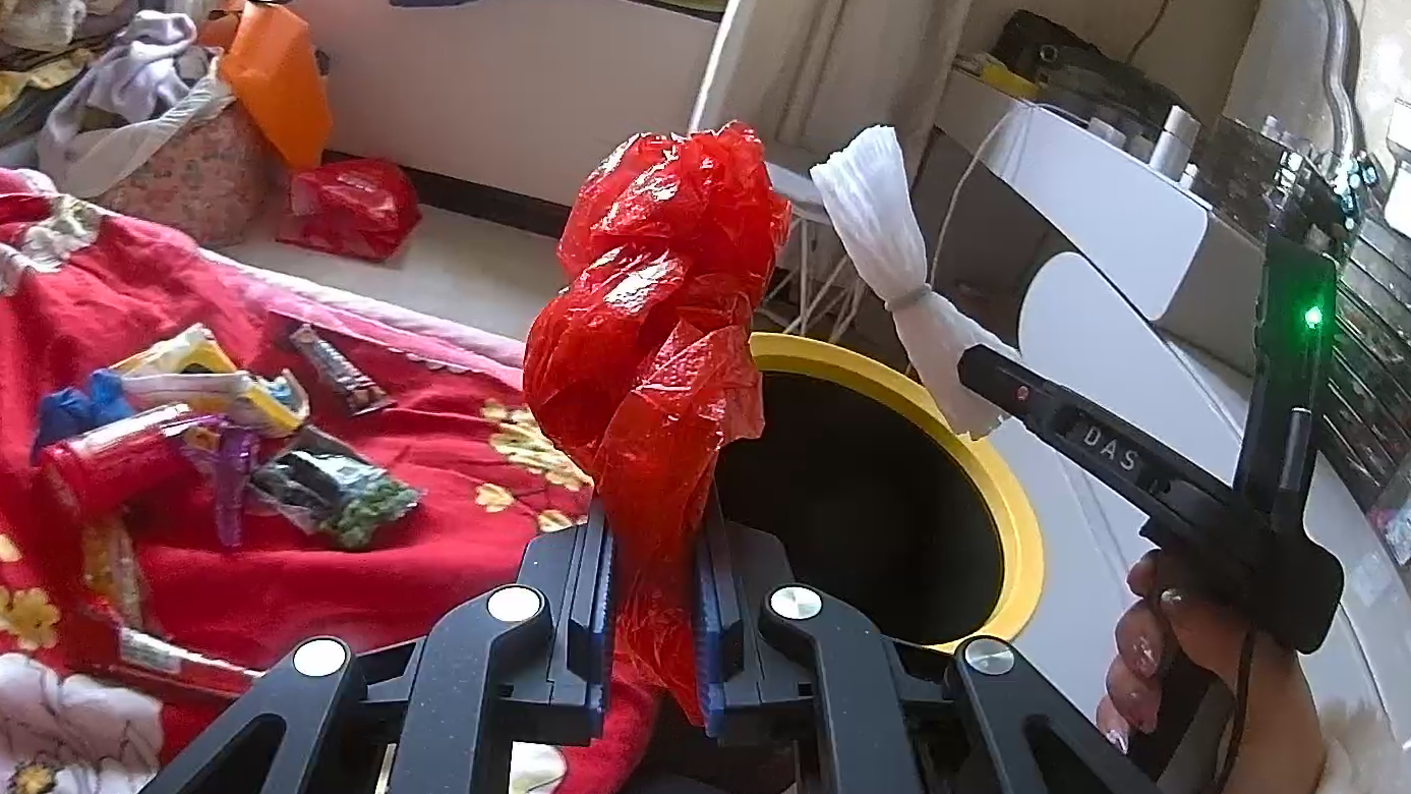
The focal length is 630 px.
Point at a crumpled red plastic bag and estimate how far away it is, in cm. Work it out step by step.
Position in the image: (660, 341)
Endpoints: (525, 398), (760, 430)
Size in pixels = sqrt((760 - 525)^2 + (430 - 398)^2) = 237 px
Real size ≈ 4.2 cm
Depth = focal length * real size / size in pixels = 630 * 4.2 / 237 = 11.2 cm
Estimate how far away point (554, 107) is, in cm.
141.3
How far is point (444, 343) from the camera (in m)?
0.384
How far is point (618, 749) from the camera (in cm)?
20.8
